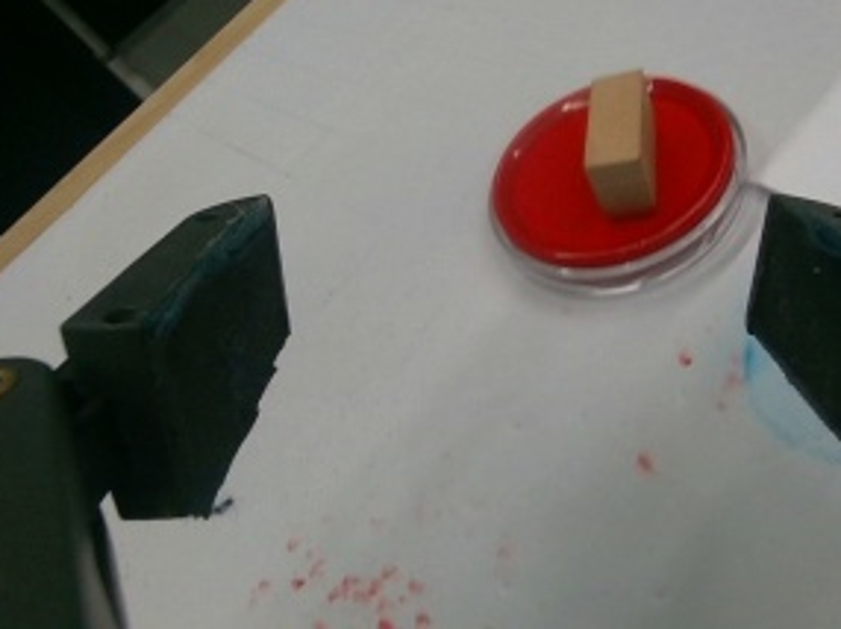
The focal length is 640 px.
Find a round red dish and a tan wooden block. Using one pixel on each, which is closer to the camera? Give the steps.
Round red dish: at (551, 221), depth ≈ 19.4 cm
Tan wooden block: at (621, 110), depth ≈ 17.3 cm
Depths: 17.3 < 19.4
Answer: tan wooden block
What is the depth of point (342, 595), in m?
0.17
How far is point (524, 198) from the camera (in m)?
0.20
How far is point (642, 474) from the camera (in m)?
0.15
